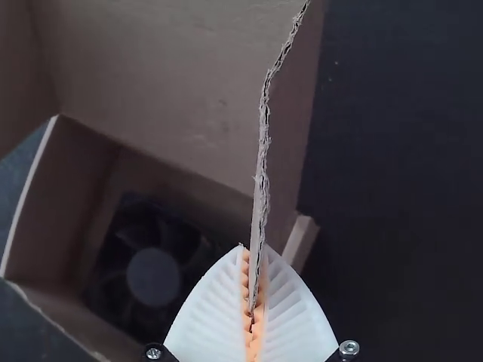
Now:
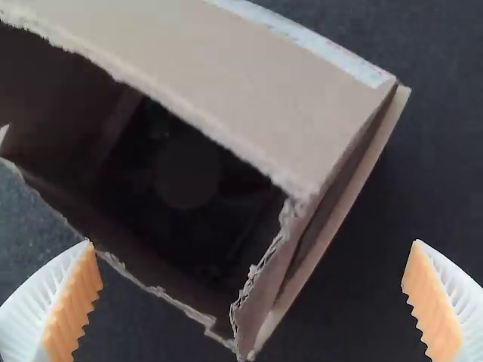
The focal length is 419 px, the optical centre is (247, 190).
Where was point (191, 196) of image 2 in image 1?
[159, 296]
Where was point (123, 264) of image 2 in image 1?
[106, 361]
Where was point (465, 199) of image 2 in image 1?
[407, 270]
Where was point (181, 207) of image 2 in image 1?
[153, 305]
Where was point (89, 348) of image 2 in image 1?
out of view
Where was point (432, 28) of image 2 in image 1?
[370, 103]
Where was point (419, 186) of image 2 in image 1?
[360, 265]
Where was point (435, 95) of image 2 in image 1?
[373, 175]
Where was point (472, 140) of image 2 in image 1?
[413, 213]
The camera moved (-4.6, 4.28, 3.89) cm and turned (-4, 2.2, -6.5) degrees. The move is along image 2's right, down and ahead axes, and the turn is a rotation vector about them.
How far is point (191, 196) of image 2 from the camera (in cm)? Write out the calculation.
Match in image 1: (159, 296)
Lens distortion: too large to triangulate
Estimated depth ≈ 23.5 cm
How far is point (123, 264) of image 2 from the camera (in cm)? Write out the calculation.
Match in image 1: (106, 361)
Lens distortion: too large to triangulate
Estimated depth ≈ 17.7 cm
